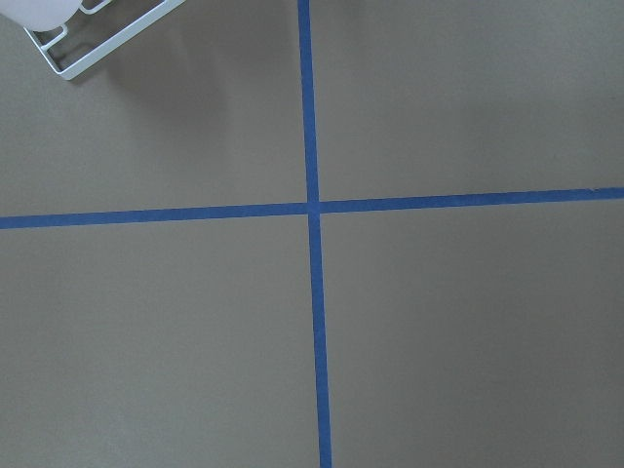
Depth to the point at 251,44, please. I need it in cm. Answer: I'd say 38.8 cm.
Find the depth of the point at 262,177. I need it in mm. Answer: The camera is 385 mm from the point at 262,177.
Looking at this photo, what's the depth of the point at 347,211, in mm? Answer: Depth: 383 mm.
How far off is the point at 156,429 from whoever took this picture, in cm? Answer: That's 38.1 cm.
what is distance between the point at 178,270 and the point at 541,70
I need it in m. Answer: They're about 0.351 m apart.
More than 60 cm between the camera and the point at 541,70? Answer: no
